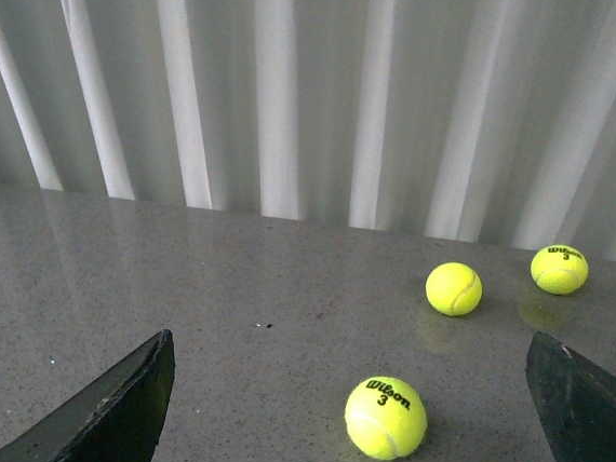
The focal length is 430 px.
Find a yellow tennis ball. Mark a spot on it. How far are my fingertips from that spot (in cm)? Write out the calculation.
Where the fingertips would meet: at (345, 349), depth ≈ 10.2 cm
Yellow tennis ball: at (386, 417), depth ≈ 34.3 cm
Ahead = object depth - fingertip depth = 34.3 - 10.2 = 24.1 cm
Right of the fingertips ≈ 5.4 cm
Down from the fingertips ≈ 10.5 cm
Distance = √(ahead² + right² + down²) = √(24.1² + 5.4² + 10.5²) = 26.8 cm
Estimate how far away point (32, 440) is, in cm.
6.5
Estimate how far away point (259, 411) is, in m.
0.41
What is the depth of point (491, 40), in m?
0.56
